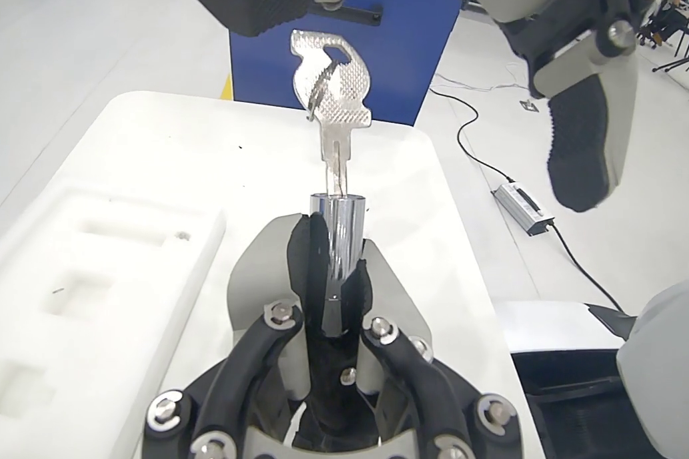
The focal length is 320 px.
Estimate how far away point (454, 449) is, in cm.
6.0
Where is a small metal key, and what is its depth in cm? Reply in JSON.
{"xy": [329, 87], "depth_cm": 10.2}
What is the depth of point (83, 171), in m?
0.44
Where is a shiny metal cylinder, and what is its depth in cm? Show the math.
Location: (341, 212)
Opposite edges: (338, 196), (338, 335)
Apparent span = 335 - 196 = 139 px
True span ≈ 4.5 cm
Distance = focal length * true span / apparent span = 320 * 4.5 / 139 = 10.4 cm
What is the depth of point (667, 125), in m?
2.55
